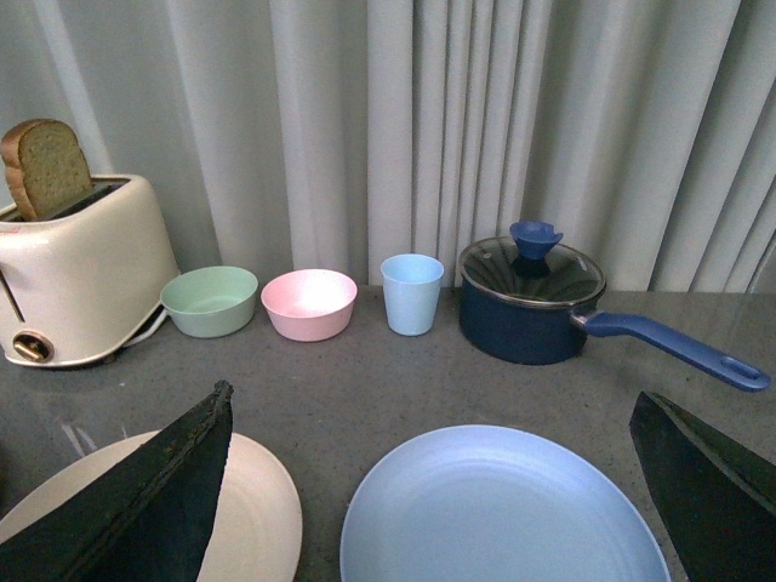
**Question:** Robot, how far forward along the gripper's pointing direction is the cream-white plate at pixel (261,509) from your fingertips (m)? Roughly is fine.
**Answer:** 0.16 m

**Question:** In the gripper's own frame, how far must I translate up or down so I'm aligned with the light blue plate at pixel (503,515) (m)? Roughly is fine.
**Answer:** Down 0.27 m

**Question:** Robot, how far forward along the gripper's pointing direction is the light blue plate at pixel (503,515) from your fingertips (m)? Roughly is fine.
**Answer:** 0.17 m

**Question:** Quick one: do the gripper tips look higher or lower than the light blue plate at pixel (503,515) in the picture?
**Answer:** Higher

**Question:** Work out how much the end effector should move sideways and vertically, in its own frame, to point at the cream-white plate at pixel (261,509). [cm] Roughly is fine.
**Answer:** Left 11 cm and down 26 cm

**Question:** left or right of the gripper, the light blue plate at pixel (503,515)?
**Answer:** Right

